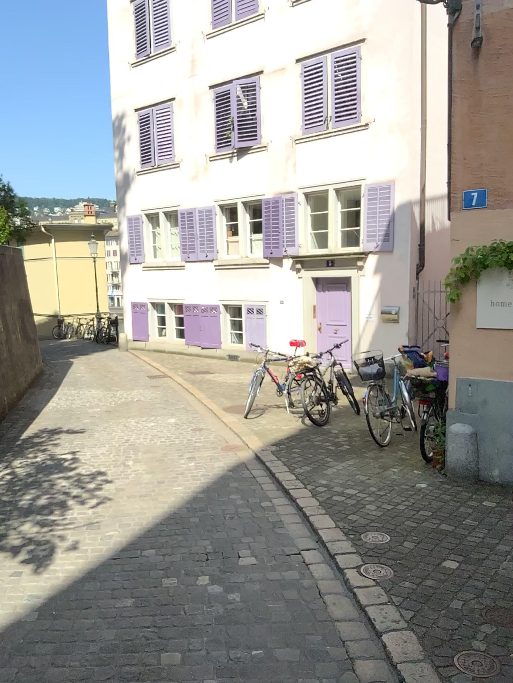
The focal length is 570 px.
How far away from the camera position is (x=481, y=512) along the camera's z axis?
165 inches

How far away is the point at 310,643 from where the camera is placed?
105 inches

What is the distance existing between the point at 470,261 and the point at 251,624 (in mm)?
3362

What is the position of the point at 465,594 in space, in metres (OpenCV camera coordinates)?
(1.08, 1.33, 2.98)

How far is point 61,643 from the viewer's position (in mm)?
2639

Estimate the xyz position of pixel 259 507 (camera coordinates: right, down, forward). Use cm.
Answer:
(1, 130, 443)

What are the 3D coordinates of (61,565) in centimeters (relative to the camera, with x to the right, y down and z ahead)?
(-117, 136, 342)

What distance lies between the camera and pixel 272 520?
4.16m

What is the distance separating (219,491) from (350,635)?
2218 mm

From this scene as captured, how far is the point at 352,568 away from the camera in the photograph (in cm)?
336

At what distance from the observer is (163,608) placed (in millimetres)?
2959

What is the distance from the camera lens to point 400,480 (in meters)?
4.95

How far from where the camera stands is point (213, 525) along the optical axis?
4.07 meters

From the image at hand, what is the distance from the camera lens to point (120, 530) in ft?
13.0
